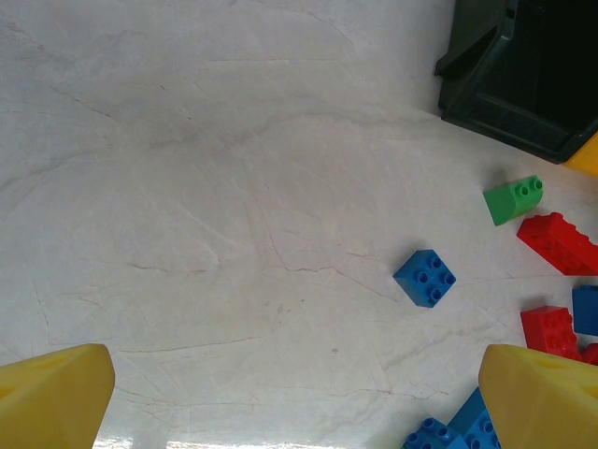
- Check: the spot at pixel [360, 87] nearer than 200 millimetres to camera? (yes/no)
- no
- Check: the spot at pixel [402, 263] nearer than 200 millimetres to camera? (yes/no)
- no
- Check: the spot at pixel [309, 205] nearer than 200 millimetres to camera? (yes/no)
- no
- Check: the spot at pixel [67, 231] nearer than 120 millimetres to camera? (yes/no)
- no
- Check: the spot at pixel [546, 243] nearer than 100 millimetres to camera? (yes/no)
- no
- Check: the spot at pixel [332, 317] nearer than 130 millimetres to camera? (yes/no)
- no
